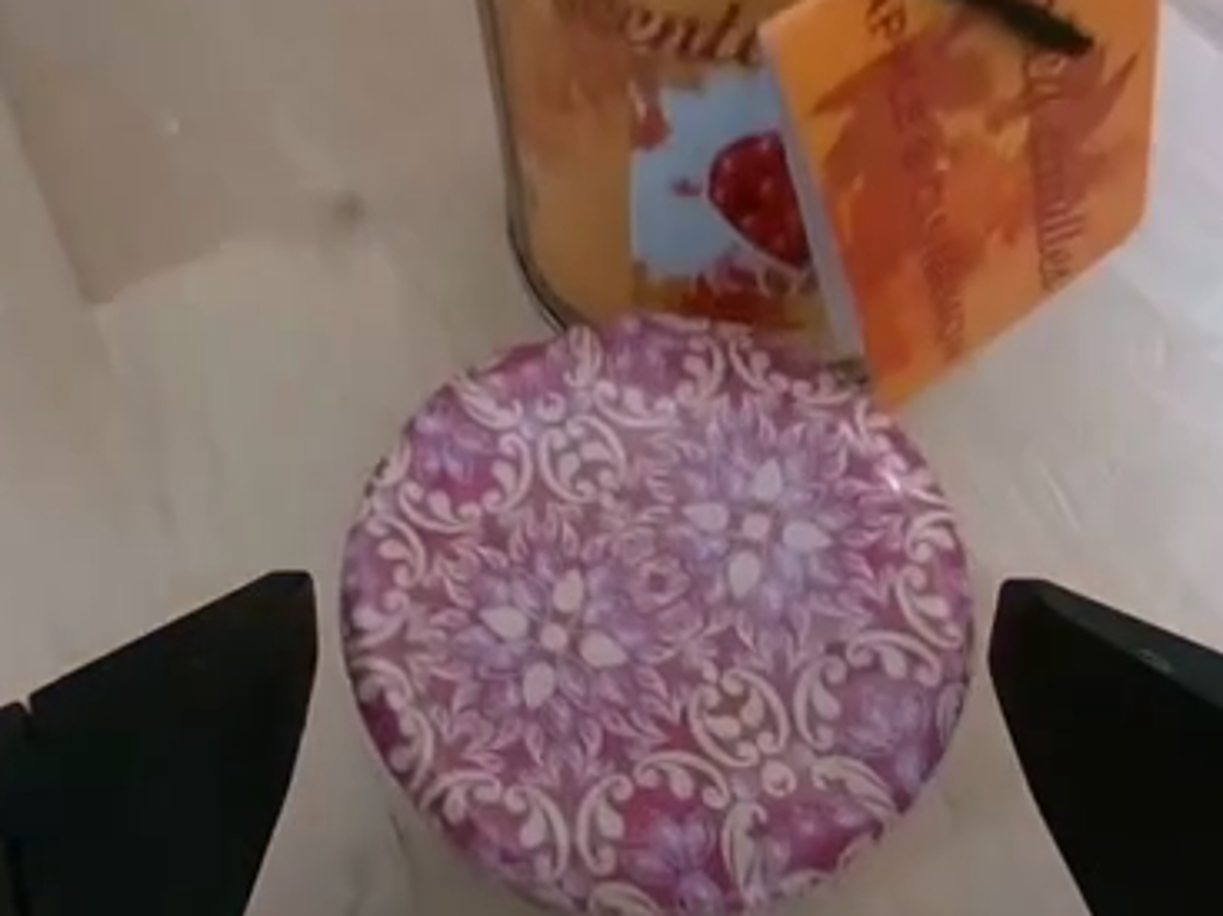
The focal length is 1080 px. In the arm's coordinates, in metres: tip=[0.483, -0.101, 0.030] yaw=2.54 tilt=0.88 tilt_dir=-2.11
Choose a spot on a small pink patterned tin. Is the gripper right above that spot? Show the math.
Small pink patterned tin: at (648, 607)
Going straight down, the gripper lands at: (650, 622)
Error right in the picture ≈ -0.001 m
Error up in the picture ≈ 0.001 m
Picture right, in the arm's axes = (cos(yaw), sin(yaw)) = (cos(2.54), sin(2.54)) = (-0.824, 0.566)
Picture up, in the arm's axes = (-sin(yaw), cos(yaw)) = (-0.566, -0.824)
Move = error right × picture right + error up × picture up = -0.001 × (-0.824, 0.566) + 0.001 × (-0.566, -0.824) = (0.000, -0.001) m
Target = tip + move = (0.483, -0.101) + (0.000, -0.001) = (0.483, -0.102) m
Length of the move = √(0.000² + (-0.001)²) = 0.001 m
Lined up (within 0.02 m)? 0.001 < 0.02, so yes
